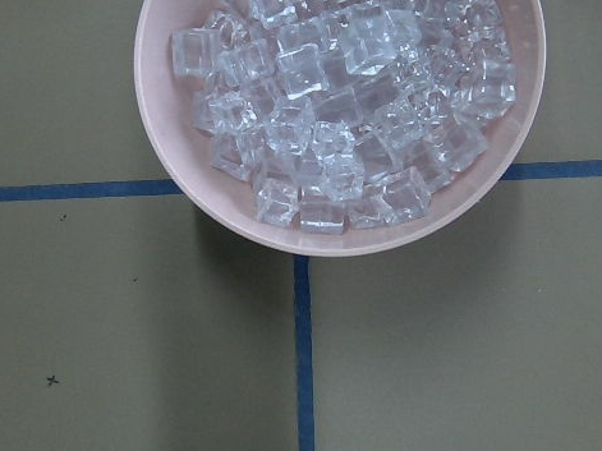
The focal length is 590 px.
Estimate depth: the spot at pixel (444, 187). Give it in mm. Tell me briefly. 316 millimetres, roughly.
Which one is closer to the lens, the spot at pixel (497, 123) or the spot at pixel (49, 233), in this image? Answer in a sentence. The closer one is the spot at pixel (497, 123).
Camera distance of the spot at pixel (313, 77)? Give it in mm. Tell me briefly. 317 millimetres from the camera.
